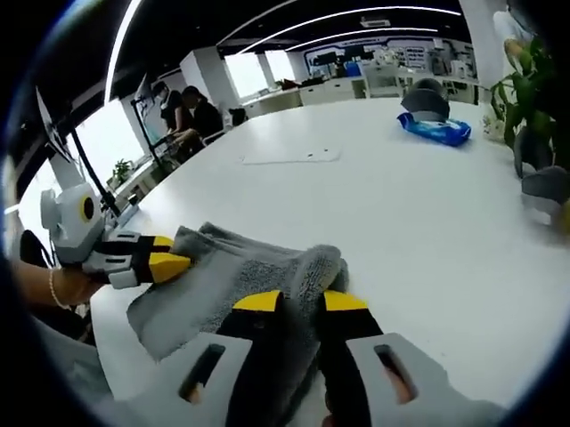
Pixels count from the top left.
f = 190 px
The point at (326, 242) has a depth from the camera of 0.196 m.
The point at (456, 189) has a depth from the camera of 0.183 m.
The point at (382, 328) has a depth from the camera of 0.112 m.
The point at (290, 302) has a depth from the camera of 0.106 m.
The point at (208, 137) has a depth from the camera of 1.829 m.
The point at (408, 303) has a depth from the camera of 0.118 m.
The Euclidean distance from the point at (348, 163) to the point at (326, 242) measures 0.169 m.
